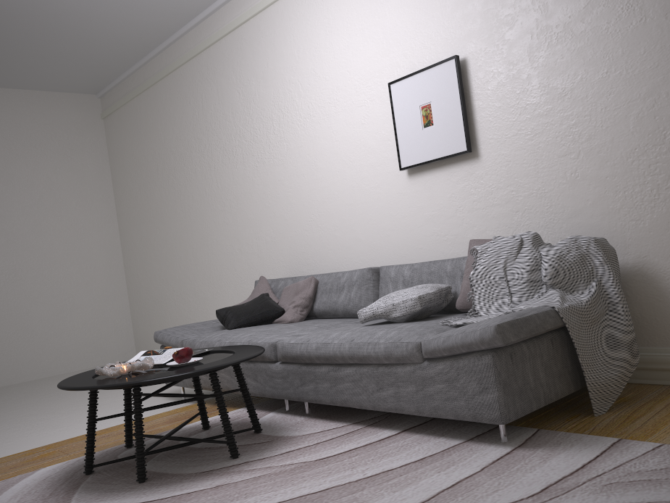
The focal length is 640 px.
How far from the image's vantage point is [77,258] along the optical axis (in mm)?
7605

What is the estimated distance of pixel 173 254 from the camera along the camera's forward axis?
6.90 metres

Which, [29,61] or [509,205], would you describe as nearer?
[509,205]

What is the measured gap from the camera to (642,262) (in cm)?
307

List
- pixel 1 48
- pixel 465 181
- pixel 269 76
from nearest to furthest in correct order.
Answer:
pixel 465 181 → pixel 269 76 → pixel 1 48

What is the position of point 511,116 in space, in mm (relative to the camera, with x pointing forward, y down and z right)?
(3569, -759, 993)

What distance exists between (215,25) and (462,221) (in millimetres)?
3241

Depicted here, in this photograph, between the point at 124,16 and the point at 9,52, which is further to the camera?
the point at 9,52

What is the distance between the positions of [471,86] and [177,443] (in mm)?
2562

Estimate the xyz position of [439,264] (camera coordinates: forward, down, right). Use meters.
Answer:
(3.69, 0.07, 0.61)

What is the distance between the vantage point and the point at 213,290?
20.8 feet

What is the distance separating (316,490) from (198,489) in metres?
0.52

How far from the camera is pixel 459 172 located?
3.89m

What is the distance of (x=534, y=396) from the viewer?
8.34 ft

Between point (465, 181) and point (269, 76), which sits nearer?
point (465, 181)

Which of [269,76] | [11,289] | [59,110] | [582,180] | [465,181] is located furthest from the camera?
[59,110]

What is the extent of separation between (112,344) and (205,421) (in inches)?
185

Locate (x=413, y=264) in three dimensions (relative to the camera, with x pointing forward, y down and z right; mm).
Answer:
(3861, 81, 474)

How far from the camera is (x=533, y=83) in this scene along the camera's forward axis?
136 inches

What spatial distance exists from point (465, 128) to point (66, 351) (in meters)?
5.60

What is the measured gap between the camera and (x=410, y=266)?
3870 mm

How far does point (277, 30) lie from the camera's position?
5154 millimetres

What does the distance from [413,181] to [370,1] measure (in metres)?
1.26
